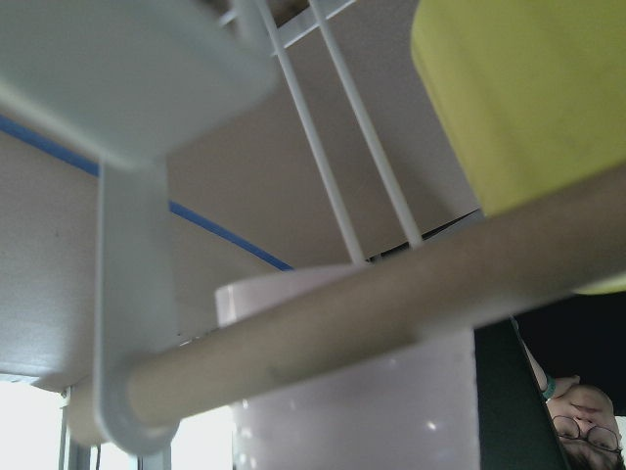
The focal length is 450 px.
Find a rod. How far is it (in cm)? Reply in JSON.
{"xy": [520, 259], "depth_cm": 5.5}
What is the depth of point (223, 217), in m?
0.337
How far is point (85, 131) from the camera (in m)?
0.089
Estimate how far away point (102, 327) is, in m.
0.086
